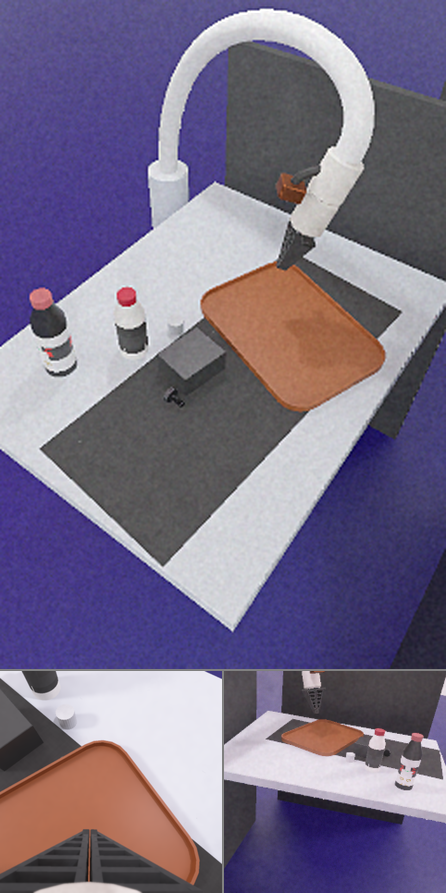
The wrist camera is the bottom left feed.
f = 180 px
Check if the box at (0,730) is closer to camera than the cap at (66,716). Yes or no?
yes
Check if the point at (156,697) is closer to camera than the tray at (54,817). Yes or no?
no
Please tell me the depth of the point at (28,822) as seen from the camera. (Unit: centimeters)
Estimated at 21.9 centimeters.
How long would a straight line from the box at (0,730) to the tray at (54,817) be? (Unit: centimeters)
Best guess: 13.2 centimeters.
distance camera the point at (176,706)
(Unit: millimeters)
Close to 286 millimeters.
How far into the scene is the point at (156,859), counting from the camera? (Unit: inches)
Roughly 8.3 inches.
